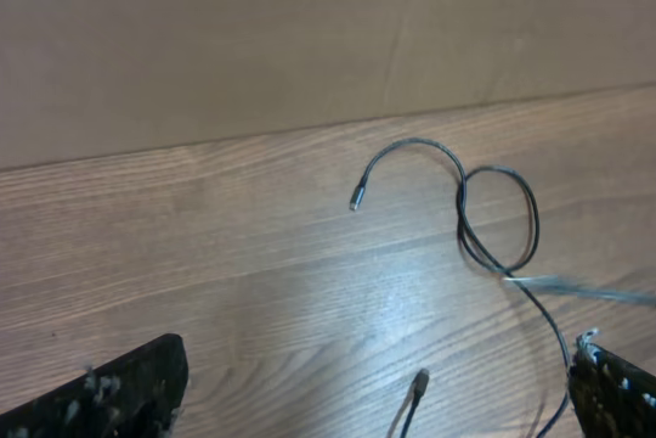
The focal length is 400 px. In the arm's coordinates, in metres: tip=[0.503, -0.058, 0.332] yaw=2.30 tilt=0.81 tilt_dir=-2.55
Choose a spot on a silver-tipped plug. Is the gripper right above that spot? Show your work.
Silver-tipped plug: at (356, 196)
Spot straight below the gripper: (335, 362)
Gap right in the image ~ 0.017 m
Gap up in the image ~ 0.185 m
Image right, in the arm's axes = (cos(yaw), sin(yaw)) = (cos(2.30), sin(2.30)) = (-0.666, 0.746)
Image up, in the arm's axes = (-sin(yaw), cos(yaw)) = (-0.746, -0.666)
Move = gap right * image right + gap up * image up = 0.017 * (-0.666, 0.746) + 0.185 * (-0.746, -0.666) = (-0.149, -0.111) m
New position = tip + move = (0.503, -0.058) + (-0.149, -0.111) = (0.354, -0.169) m
Distance to move = sqrt((-0.149)**2 + (-0.111)**2) = 0.186 m
Lined up (within 0.02 m)? 0.186 >= 0.02, so no
